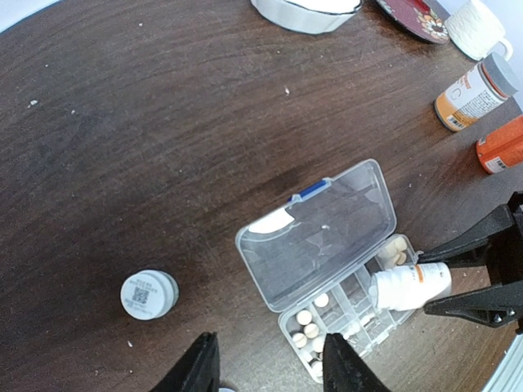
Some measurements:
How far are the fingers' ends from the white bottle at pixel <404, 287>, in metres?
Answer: About 0.113 m from the white bottle at pixel <404, 287>.
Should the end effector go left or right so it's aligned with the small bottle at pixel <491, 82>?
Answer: The small bottle at pixel <491, 82>? right.
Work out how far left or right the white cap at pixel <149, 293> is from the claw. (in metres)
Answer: Probably 0.065 m to the left.
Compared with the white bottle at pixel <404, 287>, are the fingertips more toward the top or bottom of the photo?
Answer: The fingertips are closer to the bottom edge than the white bottle at pixel <404, 287>.
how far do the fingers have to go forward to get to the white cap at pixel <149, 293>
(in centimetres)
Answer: Approximately 3.7 cm.
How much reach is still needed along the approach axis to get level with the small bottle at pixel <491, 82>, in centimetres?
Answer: It's 17.7 cm.
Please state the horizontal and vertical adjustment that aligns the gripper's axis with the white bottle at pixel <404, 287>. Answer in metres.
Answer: The alignment correction needed for the white bottle at pixel <404, 287> in the gripper's own frame is 0.088 m to the right and 0.031 m down.
